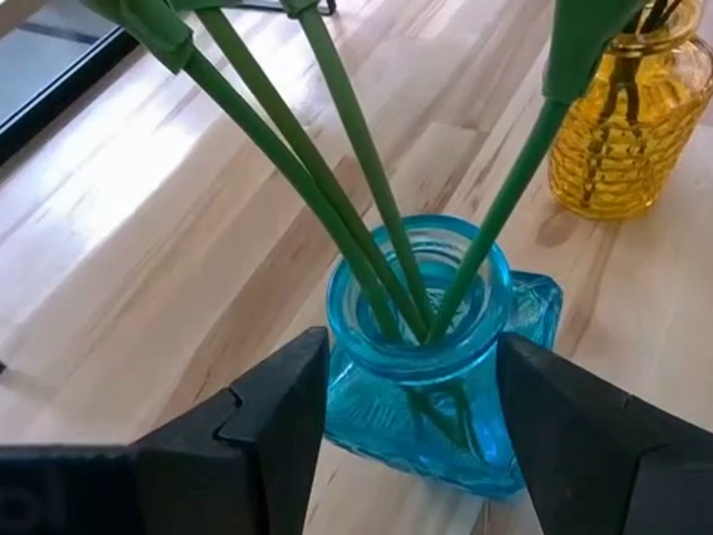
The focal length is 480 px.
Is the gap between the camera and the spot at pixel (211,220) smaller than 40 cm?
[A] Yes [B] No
[A] Yes

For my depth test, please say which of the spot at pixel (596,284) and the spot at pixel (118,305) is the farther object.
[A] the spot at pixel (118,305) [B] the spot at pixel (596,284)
[A] the spot at pixel (118,305)

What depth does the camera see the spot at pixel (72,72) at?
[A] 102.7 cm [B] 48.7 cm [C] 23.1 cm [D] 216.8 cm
[B] 48.7 cm

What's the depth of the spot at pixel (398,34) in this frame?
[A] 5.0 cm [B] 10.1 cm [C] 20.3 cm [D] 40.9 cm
[D] 40.9 cm

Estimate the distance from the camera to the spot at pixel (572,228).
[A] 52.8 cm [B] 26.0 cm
[B] 26.0 cm

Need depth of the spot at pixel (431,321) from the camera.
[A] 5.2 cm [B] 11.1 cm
[B] 11.1 cm

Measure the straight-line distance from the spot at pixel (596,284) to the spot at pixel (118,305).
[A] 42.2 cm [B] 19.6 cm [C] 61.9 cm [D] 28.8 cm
[D] 28.8 cm

